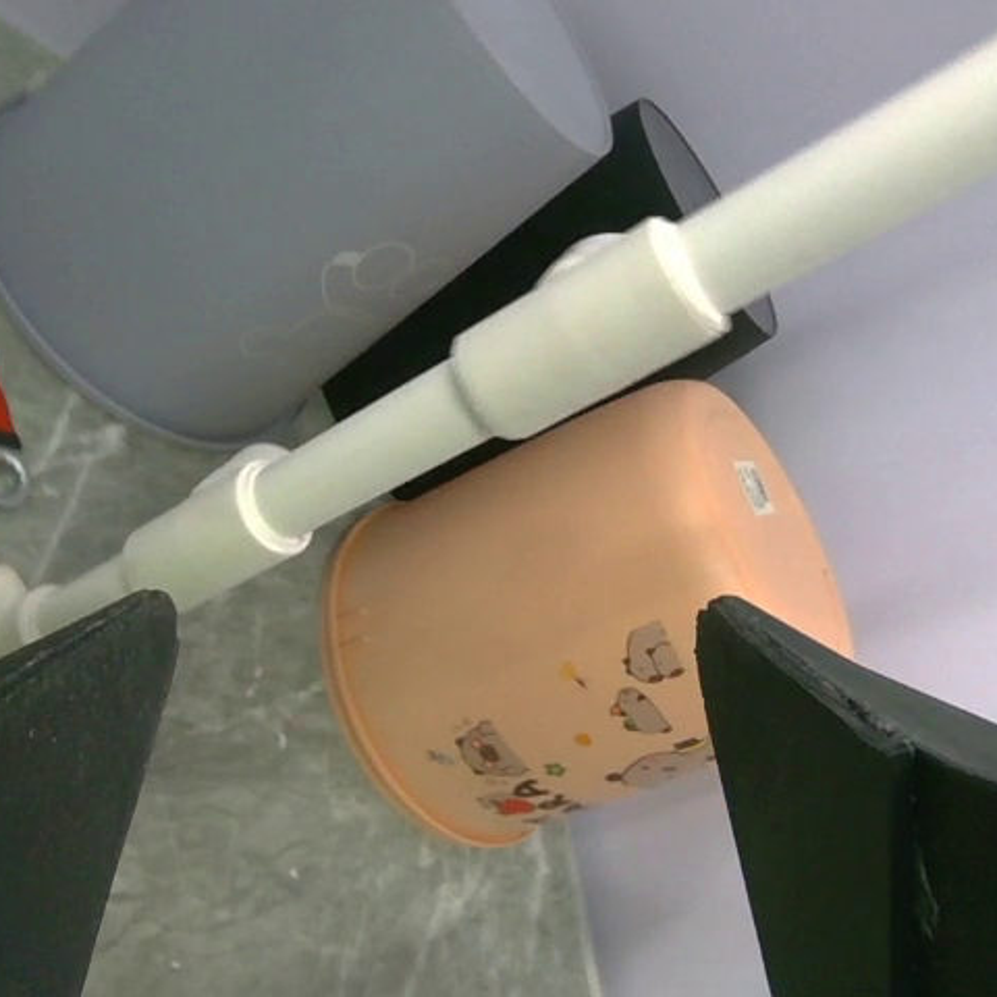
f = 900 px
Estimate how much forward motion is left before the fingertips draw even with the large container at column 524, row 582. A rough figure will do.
Estimated 18 cm.
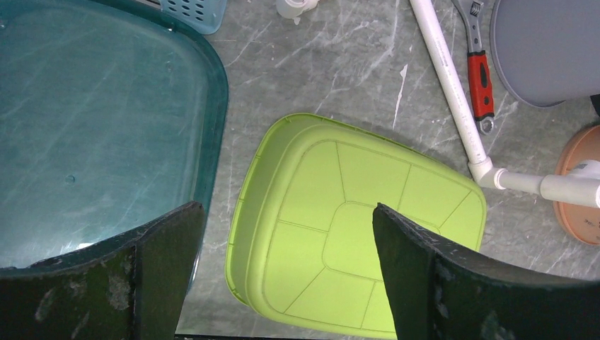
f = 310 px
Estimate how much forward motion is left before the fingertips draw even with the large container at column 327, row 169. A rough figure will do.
Estimated 14 cm.
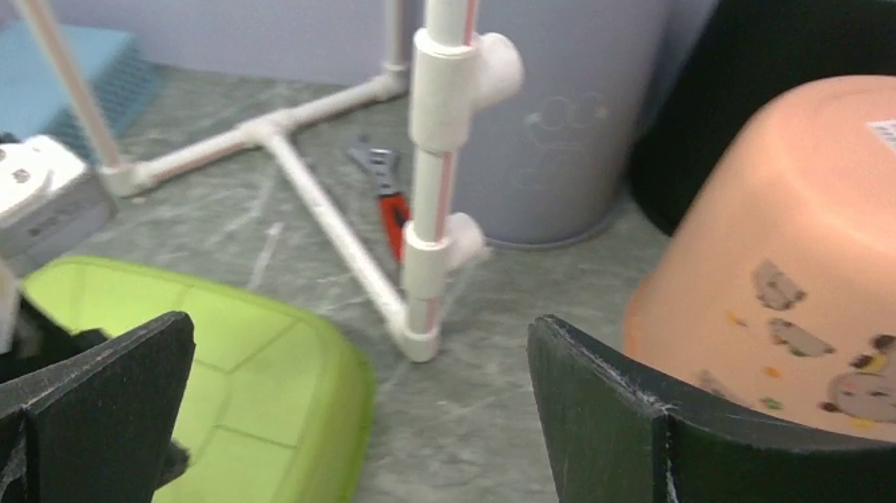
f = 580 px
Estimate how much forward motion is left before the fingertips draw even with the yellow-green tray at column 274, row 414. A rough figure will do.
Estimated 10 cm.
